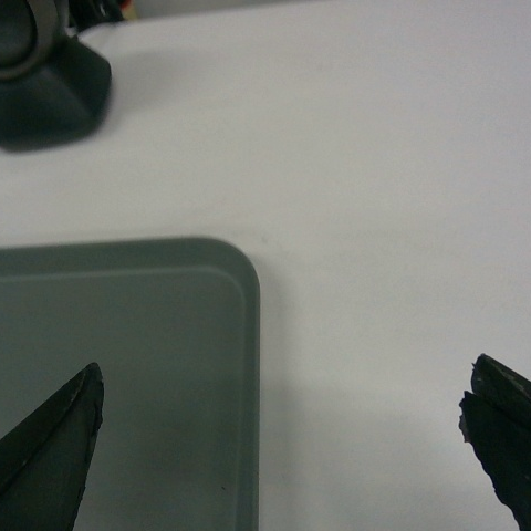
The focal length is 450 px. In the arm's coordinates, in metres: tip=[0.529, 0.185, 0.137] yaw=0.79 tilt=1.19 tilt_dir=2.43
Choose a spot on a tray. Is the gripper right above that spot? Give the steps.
Tray: pixel (183, 384)
Spot straight below the gripper: (302, 472)
Offset right in the picture ≈ -0.050 m
Offset up in the picture ≈ 0.036 m
Picture right, in the arm's axes = (cos(yaw), sin(yaw)) = (cos(0.79), sin(0.79)) = (0.704, 0.710)
Picture up, in the arm's axes = (-sin(yaw), cos(yaw)) = (-0.710, 0.704)
Move = offset right × picture right + offset up × picture up = -0.050 × (0.704, 0.710) + 0.036 × (-0.710, 0.704) = (-0.061, -0.010) m
New position = tip + move = (0.529, 0.185) + (-0.061, -0.010) = (0.468, 0.175) m
Length of the move = √((-0.061)² + (-0.010)²) = 0.062 m
Lined up (within 0.02 m)? 0.062 ≥ 0.02, so no
